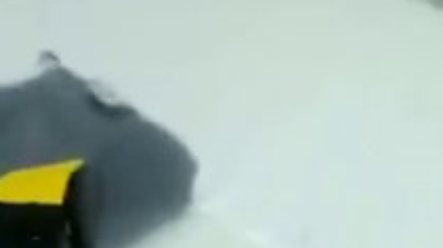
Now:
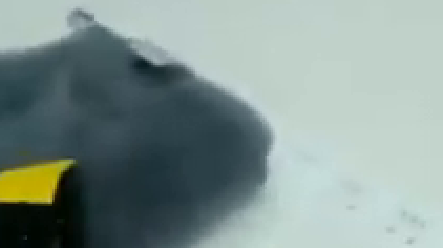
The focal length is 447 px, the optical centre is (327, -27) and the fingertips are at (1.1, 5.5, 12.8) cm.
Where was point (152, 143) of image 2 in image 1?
[101, 169]
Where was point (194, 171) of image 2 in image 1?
[132, 196]
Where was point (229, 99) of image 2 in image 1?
[165, 135]
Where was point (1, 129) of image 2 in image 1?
out of view
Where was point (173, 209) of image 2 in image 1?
[113, 229]
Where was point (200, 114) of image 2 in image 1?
[140, 147]
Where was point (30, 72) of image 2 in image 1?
[6, 103]
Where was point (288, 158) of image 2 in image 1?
[212, 189]
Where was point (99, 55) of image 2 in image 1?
[63, 93]
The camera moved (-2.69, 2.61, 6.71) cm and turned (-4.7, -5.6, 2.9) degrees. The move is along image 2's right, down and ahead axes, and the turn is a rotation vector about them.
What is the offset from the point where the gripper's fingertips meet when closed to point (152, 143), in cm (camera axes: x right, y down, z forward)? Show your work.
Same point in image 1: (101, 169)
Lens distortion: too large to triangulate
Depth by eye ≈ 19.3 cm
Right of the camera ≈ -8.5 cm
Down from the camera ≈ 8.3 cm
Offset = (right, down, depth) - fingertips = (-8.5, 8.3, 19.3) - (1.1, 5.5, 12.8) = (-9.6, 2.8, 6.5) cm
Is that point where the fingertips would close? no
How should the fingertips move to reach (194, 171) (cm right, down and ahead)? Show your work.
Same point in image 1: (132, 196)
Lens distortion: too large to triangulate
Depth by eye ≈ 19.7 cm
Right of the camera ≈ -6.5 cm
Down from the camera ≈ 9.7 cm
Offset = (right, down, depth) - fingertips = (-6.5, 9.7, 19.7) - (1.1, 5.5, 12.8) = (-7.6, 4.2, 6.9) cm
Is that point where the fingertips would close? no
